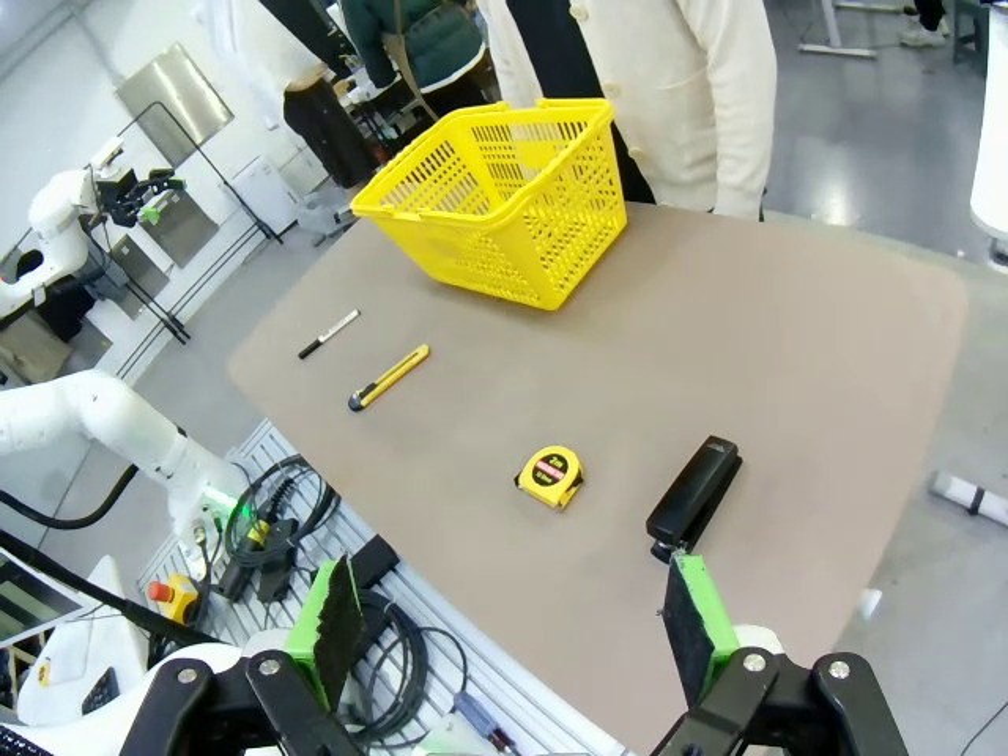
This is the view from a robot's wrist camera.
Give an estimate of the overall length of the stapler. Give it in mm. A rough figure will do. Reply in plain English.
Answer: 120 mm end to end.
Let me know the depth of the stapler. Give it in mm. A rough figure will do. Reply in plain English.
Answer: 464 mm, roughly.
